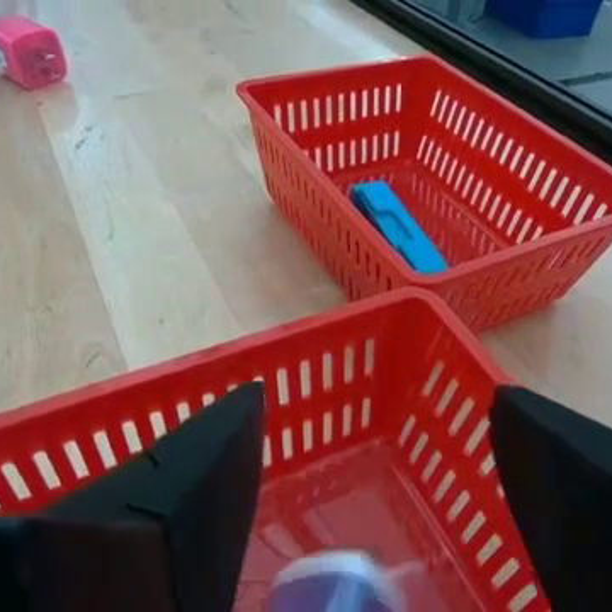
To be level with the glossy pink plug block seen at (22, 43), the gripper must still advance 11.4 inches.
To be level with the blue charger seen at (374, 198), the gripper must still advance 5.2 inches.
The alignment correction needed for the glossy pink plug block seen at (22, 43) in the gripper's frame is 8.0 inches left and 3.6 inches up.
